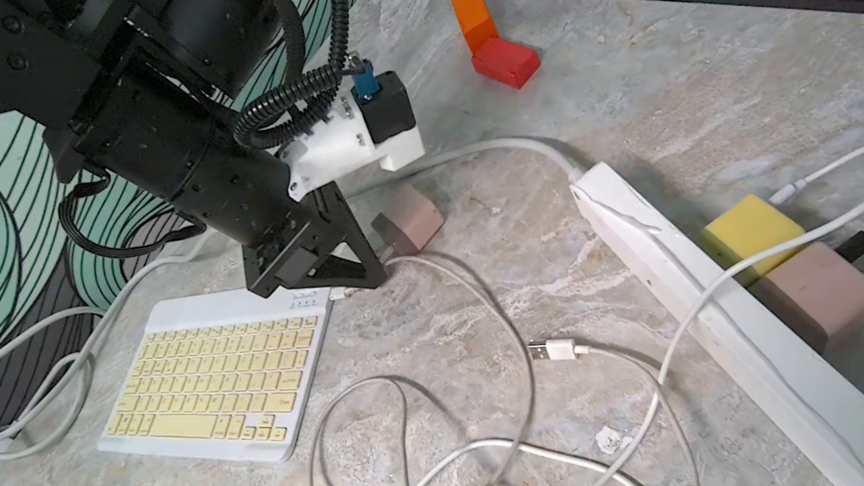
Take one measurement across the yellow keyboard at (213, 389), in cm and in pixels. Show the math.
Real size ≈ 15.5 cm
Endpoints: (209, 457), (219, 293)
Size in the image = √((219 - 209)² + (457 - 293)²) = 164 px
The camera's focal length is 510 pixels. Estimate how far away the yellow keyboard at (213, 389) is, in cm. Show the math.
Distance = focal length · real size / size in the image = 510 · 15.5 / 164 = 48.2 cm
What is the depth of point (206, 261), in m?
0.547
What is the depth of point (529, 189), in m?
0.381
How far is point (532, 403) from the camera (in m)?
0.311
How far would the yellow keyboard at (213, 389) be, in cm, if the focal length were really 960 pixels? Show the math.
Distance = focal length · real size / size in the image = 960 · 15.5 / 164 = 90.7 cm
